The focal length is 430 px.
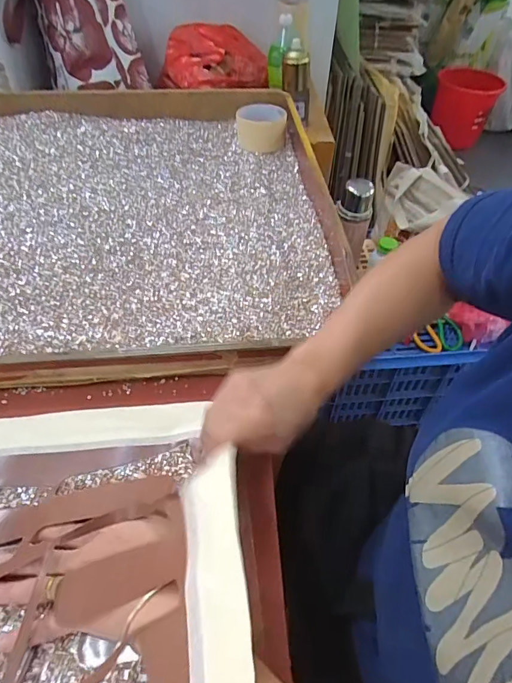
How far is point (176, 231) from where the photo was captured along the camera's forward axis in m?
0.636

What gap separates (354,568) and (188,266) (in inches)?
16.21

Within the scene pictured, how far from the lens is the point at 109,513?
0.363 meters

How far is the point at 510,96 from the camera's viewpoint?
2.280 metres

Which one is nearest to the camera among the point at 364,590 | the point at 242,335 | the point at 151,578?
the point at 151,578

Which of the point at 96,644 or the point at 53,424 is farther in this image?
the point at 53,424

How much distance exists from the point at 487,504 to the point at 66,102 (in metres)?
0.926

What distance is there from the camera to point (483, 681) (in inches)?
7.69

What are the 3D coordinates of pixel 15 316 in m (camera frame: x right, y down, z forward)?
(-0.288, -0.030, 0.522)

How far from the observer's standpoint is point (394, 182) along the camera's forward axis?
99.3cm

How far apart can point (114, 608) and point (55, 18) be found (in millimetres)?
1169

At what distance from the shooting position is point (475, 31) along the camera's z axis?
2044 millimetres

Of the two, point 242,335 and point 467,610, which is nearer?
point 467,610

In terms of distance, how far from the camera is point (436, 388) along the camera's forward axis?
38.01 inches

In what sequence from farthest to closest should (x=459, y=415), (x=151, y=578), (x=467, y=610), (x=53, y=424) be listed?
(x=53, y=424) → (x=151, y=578) → (x=459, y=415) → (x=467, y=610)

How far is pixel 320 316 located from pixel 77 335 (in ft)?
0.934

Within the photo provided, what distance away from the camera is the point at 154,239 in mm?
623

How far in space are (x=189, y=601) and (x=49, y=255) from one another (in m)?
0.494

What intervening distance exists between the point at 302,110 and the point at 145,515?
1.038 meters

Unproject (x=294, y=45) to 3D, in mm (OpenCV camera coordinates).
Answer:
(88, -676, 997)

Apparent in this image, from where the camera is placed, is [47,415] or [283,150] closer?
[47,415]

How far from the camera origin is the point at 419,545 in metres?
0.270

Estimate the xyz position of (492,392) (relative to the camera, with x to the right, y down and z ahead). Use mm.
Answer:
(141, 30, 256)
